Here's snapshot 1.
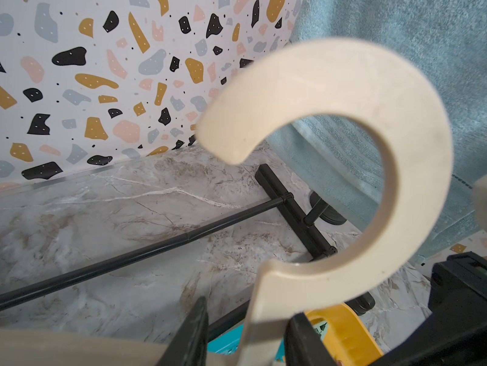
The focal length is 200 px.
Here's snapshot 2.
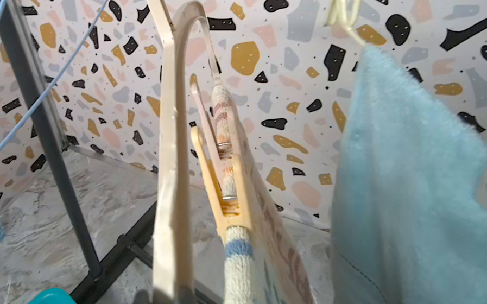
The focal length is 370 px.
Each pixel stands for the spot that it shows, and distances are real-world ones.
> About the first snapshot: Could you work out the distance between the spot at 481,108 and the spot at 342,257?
21.4 cm
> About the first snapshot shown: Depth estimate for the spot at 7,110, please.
32.8 cm
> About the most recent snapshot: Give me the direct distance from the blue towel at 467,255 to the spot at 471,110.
39.5 cm
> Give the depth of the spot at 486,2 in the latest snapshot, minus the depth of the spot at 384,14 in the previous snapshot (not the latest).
30.3 cm
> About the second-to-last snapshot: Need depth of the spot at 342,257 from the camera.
6.9 cm
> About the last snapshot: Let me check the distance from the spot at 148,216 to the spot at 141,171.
18.7 cm
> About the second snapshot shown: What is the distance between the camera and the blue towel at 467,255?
25.2 cm
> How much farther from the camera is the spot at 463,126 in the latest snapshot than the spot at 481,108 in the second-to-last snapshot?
7.2 cm
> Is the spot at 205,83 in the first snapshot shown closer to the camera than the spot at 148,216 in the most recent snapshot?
yes
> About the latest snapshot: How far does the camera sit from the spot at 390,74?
26.6 cm
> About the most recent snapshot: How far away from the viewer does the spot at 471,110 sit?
58.5 cm
